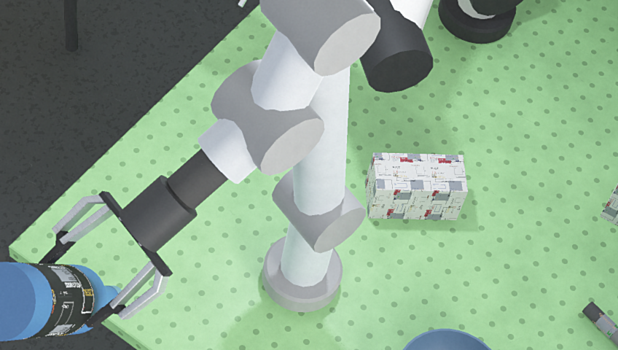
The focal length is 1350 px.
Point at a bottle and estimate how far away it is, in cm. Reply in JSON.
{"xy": [49, 299], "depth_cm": 131.7}
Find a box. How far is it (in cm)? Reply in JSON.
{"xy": [415, 186], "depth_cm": 187.4}
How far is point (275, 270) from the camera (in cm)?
182.2
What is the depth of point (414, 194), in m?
1.879
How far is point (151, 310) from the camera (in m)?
1.805
